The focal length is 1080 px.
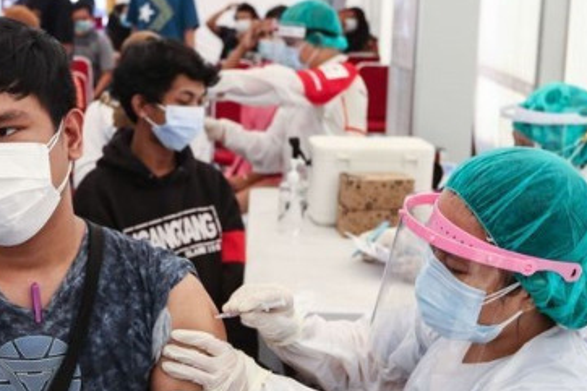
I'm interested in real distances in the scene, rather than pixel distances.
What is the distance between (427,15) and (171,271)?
2.88 m

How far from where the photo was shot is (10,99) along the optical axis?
4.27ft

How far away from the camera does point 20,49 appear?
130 cm

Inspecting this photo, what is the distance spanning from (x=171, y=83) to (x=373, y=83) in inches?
149

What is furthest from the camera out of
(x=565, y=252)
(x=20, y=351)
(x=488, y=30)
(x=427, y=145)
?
(x=488, y=30)

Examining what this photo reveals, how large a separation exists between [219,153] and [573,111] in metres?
2.76

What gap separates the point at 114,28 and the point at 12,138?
22.7 feet

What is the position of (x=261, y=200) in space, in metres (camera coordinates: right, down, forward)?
(-0.10, 0.02, 3.53)

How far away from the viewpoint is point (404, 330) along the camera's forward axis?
5.89ft

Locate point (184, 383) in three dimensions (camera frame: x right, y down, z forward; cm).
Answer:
(-14, 24, 136)

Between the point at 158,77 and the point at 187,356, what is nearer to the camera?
the point at 187,356

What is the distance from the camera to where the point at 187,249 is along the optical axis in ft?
8.07

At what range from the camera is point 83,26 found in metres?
7.52

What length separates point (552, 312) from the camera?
59.1 inches

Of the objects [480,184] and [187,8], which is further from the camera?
[187,8]

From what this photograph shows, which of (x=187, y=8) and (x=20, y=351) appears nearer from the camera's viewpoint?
(x=20, y=351)

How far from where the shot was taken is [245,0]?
32.3 feet

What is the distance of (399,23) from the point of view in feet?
15.1

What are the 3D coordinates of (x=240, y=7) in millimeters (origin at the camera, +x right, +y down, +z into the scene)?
(-409, -1453, 8409)

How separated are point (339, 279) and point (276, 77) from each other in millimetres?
1363

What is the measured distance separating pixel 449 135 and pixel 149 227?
6.54ft

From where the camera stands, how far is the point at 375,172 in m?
3.14

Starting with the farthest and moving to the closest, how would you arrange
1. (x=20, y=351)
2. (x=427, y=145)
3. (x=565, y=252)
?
(x=427, y=145)
(x=565, y=252)
(x=20, y=351)
